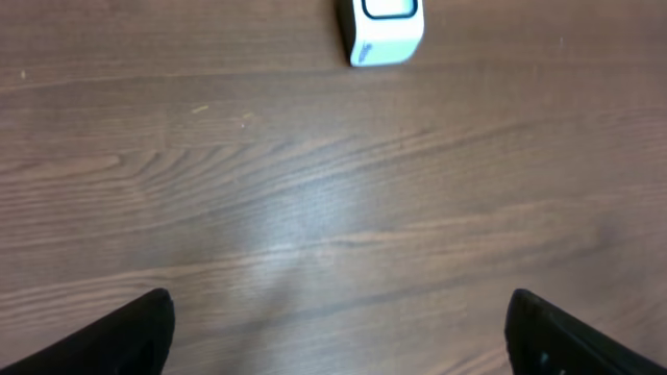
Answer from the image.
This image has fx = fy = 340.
Operator: whats closer to the camera the spot at 567,202 or the spot at 289,211
Robot: spot at 289,211
Operator: Is it the spot at 450,91 or the spot at 312,341 that's closer to the camera?
Robot: spot at 312,341
Operator: whats closer to the camera the spot at 96,56 or the spot at 125,327
Robot: spot at 125,327
Operator: what is distance between the spot at 312,341 and the spot at 289,211
(in inches)
Robot: 5.6
Operator: Estimate how far from the lens the spot at 154,124 is. (in inches)
Robot: 14.6
Operator: How far is the spot at 96,56 to the spot at 567,202? (in inches)
Robot: 24.8
